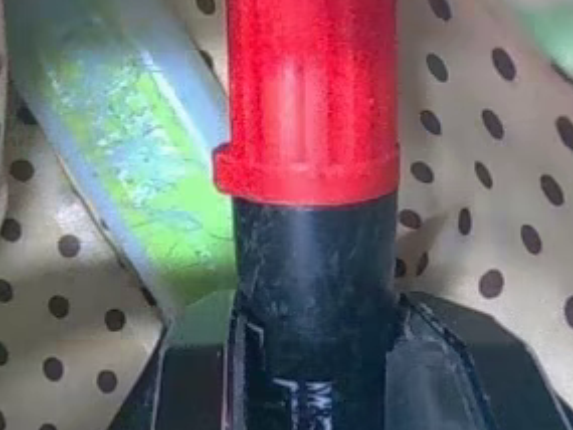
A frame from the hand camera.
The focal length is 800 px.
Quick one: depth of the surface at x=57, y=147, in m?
0.115 metres.
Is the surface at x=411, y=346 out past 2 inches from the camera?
Yes.
